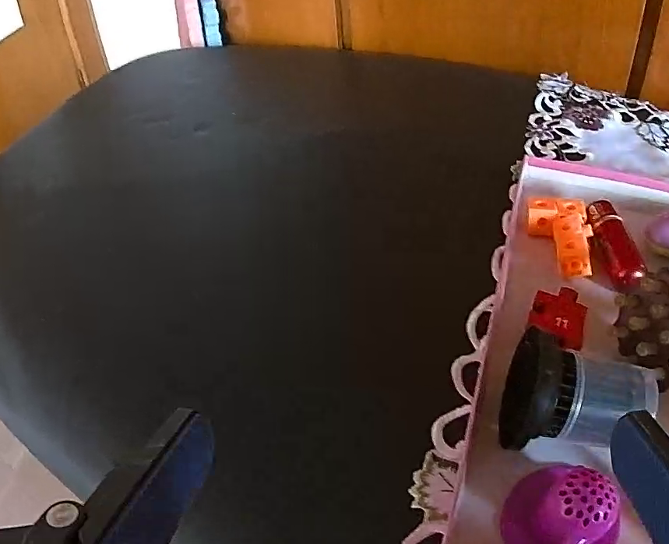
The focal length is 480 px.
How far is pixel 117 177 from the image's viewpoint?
0.44 m

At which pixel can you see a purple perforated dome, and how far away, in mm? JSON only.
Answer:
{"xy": [563, 519], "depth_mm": 147}

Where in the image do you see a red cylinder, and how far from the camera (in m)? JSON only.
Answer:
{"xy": [617, 246], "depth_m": 0.259}

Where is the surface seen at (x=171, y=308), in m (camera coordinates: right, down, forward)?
(-0.110, 0.024, 0.309)

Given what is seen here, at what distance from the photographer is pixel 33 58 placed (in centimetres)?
126.6

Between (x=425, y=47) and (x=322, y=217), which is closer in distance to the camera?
(x=322, y=217)

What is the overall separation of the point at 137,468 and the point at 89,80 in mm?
1836

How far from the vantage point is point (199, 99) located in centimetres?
53.2

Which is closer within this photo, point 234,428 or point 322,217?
point 234,428

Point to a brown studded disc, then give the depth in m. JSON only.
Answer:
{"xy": [668, 328], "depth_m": 0.195}

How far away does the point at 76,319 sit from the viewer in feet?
1.03

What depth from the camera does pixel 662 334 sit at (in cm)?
19.0

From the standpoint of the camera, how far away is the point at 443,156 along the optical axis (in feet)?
1.27

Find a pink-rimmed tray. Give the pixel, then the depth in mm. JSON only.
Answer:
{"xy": [637, 185], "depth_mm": 296}

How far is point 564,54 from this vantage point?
1.575ft

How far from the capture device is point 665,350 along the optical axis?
19.5cm

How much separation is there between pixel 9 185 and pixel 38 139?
0.10 meters

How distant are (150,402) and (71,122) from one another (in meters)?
0.48

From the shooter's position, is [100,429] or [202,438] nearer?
[202,438]

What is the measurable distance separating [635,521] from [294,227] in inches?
11.21

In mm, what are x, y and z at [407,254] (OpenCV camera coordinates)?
(48, -11, 311)
